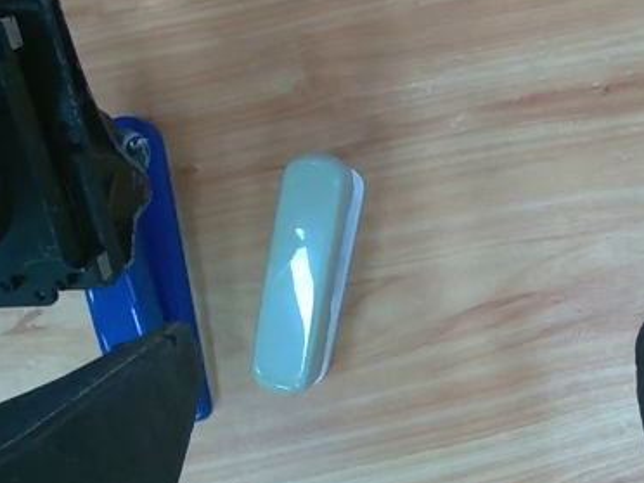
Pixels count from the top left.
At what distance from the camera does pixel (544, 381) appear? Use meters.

Close to 0.336 meters.

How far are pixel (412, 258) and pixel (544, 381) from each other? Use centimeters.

It's about 8.5 centimeters.

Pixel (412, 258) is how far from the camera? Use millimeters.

354 millimeters.

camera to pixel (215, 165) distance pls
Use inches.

Looks like 14.9 inches.

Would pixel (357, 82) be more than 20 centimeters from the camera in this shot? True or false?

True.

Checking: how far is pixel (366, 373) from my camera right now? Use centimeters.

Approximately 35.4 centimeters.

